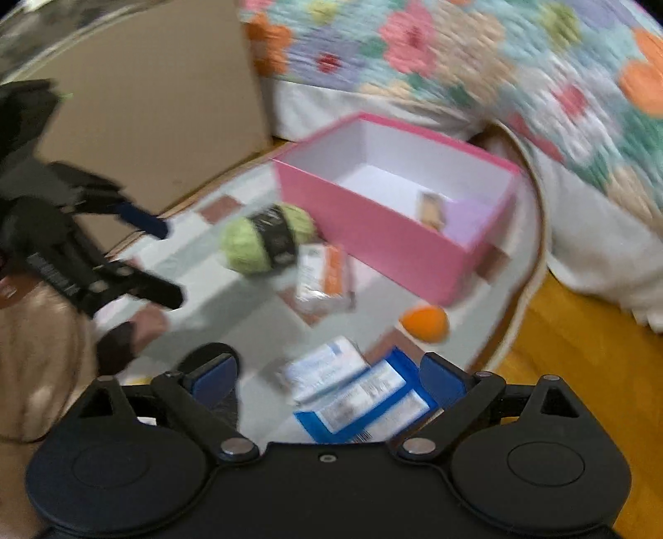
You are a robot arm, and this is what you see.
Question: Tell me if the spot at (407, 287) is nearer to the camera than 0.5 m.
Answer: yes

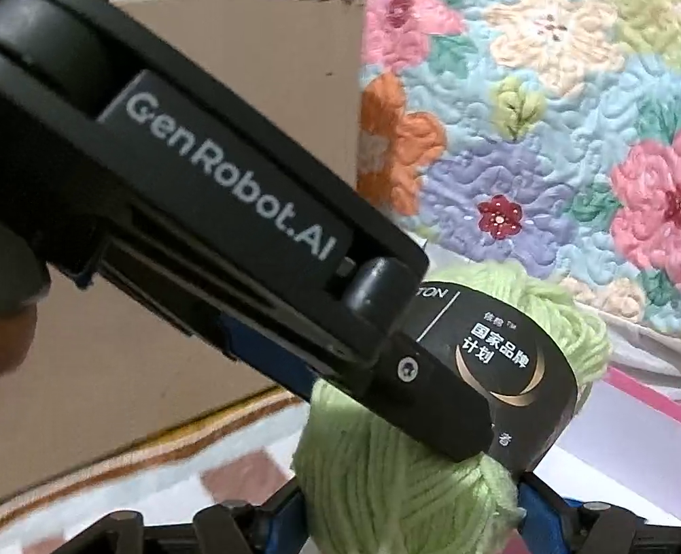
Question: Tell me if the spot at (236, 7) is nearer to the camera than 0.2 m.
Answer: no

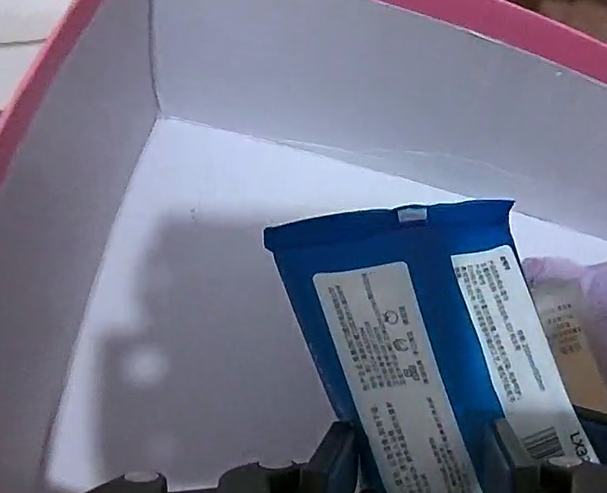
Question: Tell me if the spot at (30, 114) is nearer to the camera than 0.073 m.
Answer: no

